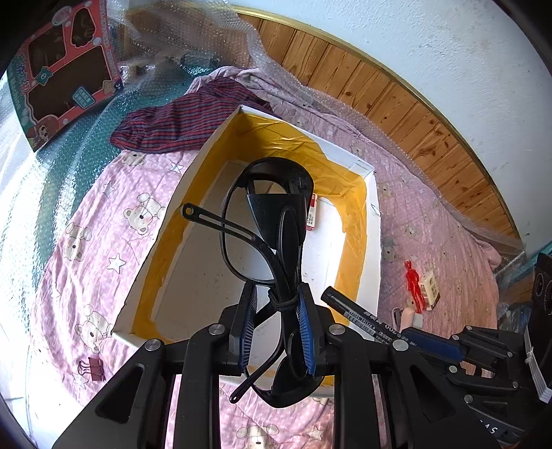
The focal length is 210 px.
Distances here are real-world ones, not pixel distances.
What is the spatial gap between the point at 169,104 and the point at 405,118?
1.918 feet

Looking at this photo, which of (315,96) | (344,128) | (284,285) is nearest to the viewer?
(284,285)

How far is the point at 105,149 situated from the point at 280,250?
0.426 m

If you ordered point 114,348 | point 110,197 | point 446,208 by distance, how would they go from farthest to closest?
point 446,208 > point 110,197 > point 114,348

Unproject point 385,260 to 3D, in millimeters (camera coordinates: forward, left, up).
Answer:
(382, -218, -53)

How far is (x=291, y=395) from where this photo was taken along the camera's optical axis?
98 millimetres

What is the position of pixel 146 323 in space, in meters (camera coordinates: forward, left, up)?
(0.185, 0.141, -0.097)

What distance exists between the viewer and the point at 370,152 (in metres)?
0.531

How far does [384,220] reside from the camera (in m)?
0.428

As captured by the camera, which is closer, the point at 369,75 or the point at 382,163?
the point at 369,75

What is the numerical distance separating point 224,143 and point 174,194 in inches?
5.25

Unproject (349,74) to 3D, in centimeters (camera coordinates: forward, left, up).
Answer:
(40.9, -19.0, 41.2)

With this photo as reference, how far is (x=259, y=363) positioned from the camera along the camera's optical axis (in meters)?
0.239

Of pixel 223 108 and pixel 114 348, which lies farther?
pixel 223 108

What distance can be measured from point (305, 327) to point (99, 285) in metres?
0.281

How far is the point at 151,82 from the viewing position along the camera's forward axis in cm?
36.1

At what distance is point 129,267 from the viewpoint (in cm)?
23.5

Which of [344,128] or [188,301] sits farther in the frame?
[344,128]

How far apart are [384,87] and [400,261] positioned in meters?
0.441

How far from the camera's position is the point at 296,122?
1.569ft

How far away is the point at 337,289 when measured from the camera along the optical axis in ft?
0.918

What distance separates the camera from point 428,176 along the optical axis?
558 millimetres

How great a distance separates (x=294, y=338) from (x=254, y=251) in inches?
8.13
